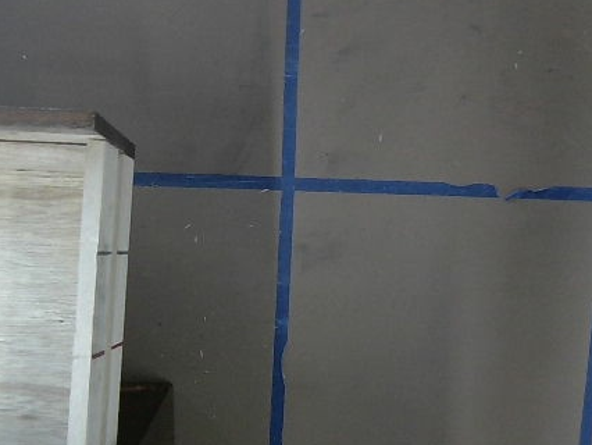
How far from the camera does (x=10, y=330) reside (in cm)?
36.2

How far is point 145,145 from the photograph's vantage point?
471 mm

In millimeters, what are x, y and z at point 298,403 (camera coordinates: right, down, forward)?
(2, 138, 486)

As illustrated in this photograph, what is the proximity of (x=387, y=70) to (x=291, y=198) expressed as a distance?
0.114m

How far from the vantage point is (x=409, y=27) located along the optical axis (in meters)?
0.466

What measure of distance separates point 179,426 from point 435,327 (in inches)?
8.21

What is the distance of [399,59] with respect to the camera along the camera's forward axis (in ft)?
1.535

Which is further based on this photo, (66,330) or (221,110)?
(221,110)

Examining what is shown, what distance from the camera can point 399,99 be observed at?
18.51 inches

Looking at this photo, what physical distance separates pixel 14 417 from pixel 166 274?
0.153m

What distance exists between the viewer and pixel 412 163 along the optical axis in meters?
0.474

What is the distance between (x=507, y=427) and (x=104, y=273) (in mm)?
331

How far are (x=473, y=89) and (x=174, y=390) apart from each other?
0.313m

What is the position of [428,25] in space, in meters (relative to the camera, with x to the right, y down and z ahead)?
(0.094, -0.139, 0.466)

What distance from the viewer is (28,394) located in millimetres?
360

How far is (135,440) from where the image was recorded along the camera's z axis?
379mm

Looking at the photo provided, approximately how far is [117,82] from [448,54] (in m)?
0.238

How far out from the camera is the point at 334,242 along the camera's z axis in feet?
1.566

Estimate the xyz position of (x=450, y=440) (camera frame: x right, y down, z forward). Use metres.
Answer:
(0.119, 0.167, 0.489)

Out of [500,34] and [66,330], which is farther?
[500,34]

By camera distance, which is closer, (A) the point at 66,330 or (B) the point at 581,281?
(A) the point at 66,330
